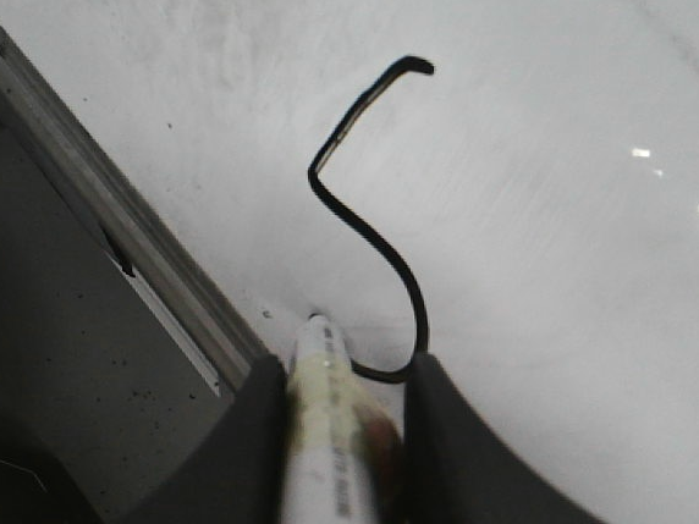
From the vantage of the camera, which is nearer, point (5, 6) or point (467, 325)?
point (467, 325)

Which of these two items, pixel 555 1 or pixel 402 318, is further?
pixel 402 318

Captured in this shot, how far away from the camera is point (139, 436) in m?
1.023

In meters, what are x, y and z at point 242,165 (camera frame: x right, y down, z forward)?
(-0.034, -0.031, 0.190)

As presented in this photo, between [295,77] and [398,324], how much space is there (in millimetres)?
79

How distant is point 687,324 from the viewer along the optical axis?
0.452 ft

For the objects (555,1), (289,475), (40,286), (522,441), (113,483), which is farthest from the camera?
(40,286)

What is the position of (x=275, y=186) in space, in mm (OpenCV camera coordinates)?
(-23, -24, 185)

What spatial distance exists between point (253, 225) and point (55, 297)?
105.0 cm

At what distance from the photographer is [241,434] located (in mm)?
86

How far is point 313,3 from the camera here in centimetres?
16.7

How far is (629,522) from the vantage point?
0.152 meters

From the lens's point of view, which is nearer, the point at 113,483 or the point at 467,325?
the point at 467,325

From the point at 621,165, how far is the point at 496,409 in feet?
0.232

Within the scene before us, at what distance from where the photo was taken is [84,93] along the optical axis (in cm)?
21.8

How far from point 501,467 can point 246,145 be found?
136 mm

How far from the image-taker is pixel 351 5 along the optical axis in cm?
16.2

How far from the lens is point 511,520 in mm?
68

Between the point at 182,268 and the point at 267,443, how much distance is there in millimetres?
134

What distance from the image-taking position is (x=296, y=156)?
0.180 meters

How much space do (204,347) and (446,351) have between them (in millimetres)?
86

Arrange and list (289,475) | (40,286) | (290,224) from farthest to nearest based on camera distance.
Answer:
(40,286) > (290,224) > (289,475)

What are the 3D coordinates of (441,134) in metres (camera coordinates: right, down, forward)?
(0.024, -0.034, 0.157)
